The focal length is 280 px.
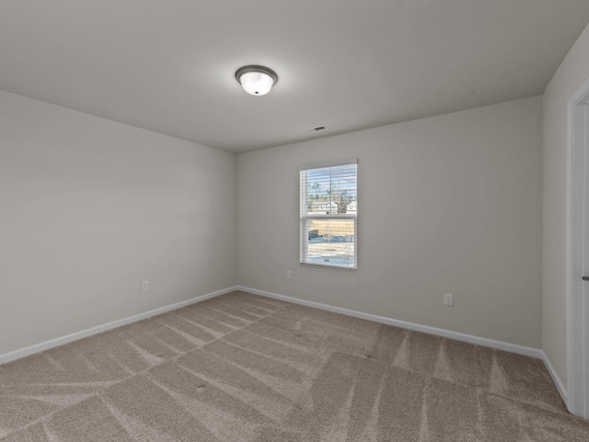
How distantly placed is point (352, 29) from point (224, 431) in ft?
8.38

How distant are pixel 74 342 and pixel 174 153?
2499 millimetres

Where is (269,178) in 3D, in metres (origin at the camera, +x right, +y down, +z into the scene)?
(-0.40, -0.68, 4.44)

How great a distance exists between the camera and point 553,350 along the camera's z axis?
2229mm

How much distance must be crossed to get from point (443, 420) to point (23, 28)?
3537 millimetres

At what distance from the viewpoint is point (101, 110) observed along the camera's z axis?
2.88 m

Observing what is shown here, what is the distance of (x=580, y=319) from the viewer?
1792mm

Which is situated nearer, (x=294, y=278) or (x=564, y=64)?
(x=564, y=64)

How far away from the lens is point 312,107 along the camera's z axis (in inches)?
111

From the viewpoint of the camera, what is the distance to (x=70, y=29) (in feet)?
5.38

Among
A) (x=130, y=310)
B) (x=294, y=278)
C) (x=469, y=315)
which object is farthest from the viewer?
(x=294, y=278)

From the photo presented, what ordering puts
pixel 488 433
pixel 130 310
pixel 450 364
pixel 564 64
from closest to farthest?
pixel 488 433
pixel 564 64
pixel 450 364
pixel 130 310

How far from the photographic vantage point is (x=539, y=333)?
2557 mm

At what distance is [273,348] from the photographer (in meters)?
2.74

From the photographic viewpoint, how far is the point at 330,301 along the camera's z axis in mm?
3837

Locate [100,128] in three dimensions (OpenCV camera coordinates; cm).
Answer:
(-218, -104, 309)

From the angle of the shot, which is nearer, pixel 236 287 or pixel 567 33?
pixel 567 33

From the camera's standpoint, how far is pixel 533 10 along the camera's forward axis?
1.52m

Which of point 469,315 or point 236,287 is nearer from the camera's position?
point 469,315

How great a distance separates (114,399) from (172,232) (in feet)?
7.45

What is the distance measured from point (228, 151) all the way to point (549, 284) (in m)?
4.38

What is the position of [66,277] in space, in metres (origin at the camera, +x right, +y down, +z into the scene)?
(-2.36, 0.59, 2.84)

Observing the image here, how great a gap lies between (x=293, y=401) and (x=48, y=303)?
8.51 ft
